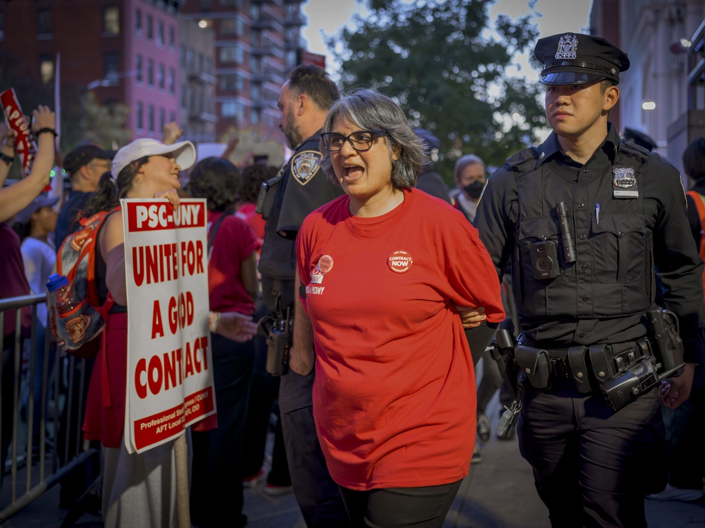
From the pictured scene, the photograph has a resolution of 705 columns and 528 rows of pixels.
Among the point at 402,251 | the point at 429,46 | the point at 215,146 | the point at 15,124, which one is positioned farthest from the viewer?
the point at 429,46

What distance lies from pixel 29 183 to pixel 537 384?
129 inches

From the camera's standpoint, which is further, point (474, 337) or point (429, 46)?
point (429, 46)

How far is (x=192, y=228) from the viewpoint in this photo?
13.2 feet

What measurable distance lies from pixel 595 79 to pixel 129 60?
6458 cm

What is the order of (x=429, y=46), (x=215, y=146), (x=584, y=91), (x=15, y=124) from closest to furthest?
(x=584, y=91) < (x=15, y=124) < (x=215, y=146) < (x=429, y=46)

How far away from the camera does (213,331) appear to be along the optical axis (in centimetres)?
425

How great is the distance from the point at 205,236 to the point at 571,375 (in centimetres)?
199

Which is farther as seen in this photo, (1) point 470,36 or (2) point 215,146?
(1) point 470,36

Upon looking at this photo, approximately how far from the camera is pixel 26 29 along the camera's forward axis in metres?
63.1

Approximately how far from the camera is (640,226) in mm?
3295

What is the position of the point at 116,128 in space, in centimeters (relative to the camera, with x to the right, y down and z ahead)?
(-1399, -803, 4710)

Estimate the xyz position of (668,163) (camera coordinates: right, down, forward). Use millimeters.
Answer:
(1368, -437, 3410)

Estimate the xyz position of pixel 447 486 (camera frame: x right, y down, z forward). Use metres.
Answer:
(0.34, 0.80, 2.82)

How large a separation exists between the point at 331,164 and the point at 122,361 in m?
1.57

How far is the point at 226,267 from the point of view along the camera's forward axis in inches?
203

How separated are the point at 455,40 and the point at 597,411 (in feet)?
80.5

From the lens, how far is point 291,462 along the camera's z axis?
3.80m

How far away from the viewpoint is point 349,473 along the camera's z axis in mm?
2850

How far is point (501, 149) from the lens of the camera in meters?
25.3

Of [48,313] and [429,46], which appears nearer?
[48,313]

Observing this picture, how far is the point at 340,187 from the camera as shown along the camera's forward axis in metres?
3.89

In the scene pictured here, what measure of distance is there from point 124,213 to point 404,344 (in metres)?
1.42
